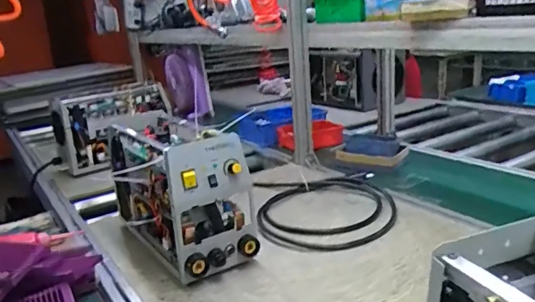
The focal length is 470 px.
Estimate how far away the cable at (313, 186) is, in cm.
103.7
